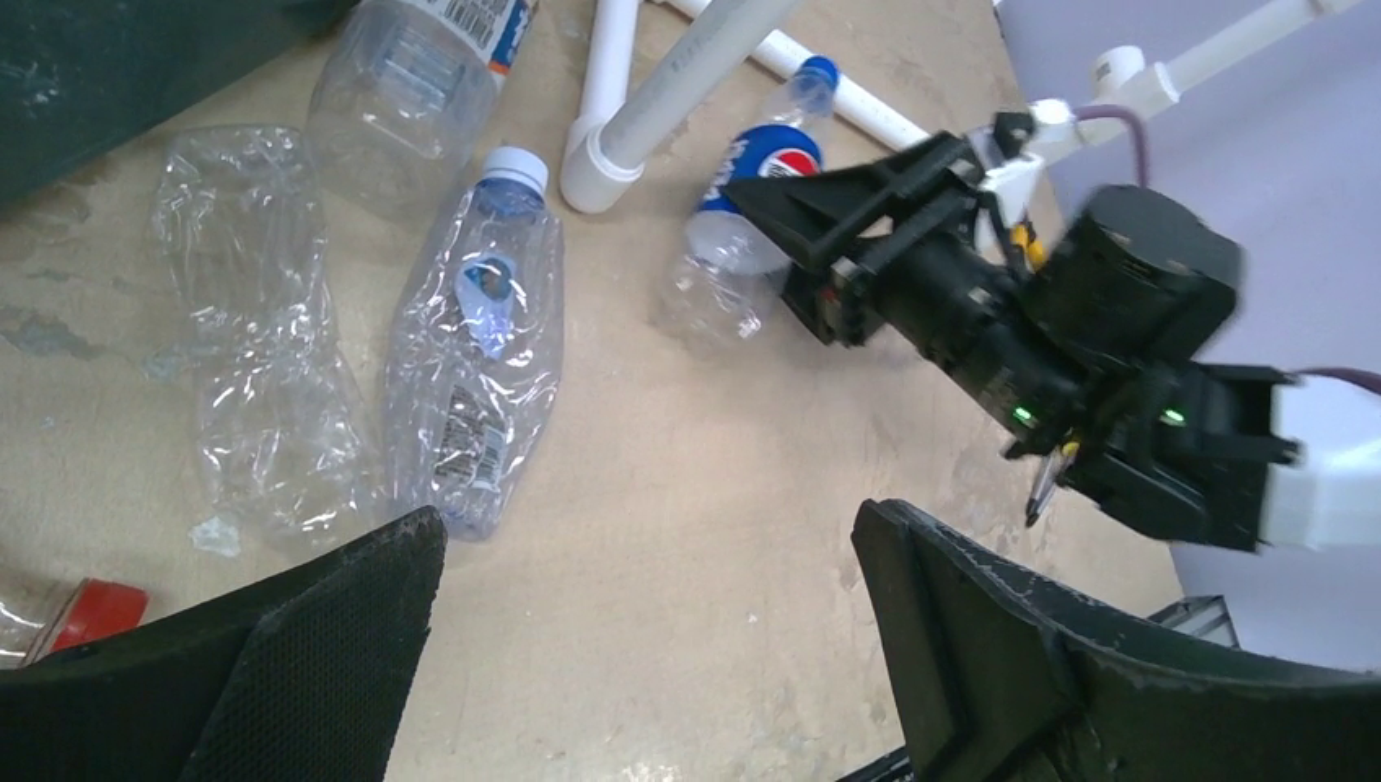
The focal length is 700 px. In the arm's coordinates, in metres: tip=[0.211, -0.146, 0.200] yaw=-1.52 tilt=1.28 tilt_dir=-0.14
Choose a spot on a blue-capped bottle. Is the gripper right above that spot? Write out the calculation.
Blue-capped bottle: pixel (732, 269)
Spot straight below the gripper: (434, 592)
Error right in the picture: about 0.129 m
Error up in the picture: about 0.183 m
Picture right, in the arm's axes = (cos(yaw), sin(yaw)) = (cos(-1.52), sin(-1.52)) = (0.051, -0.999)
Picture up, in the arm's axes = (-sin(yaw), cos(yaw)) = (0.999, 0.051)
Move = error right * picture right + error up * picture up = 0.129 * (0.051, -0.999) + 0.183 * (0.999, 0.051) = (0.189, -0.120) m
Goal = tip + move = (0.211, -0.146) + (0.189, -0.120) = (0.400, -0.266) m
Length of the move = sqrt(0.189^2 + (-0.120)^2) = 0.224 m
Lined up (within 0.02 m)? 0.224 >= 0.02, so no
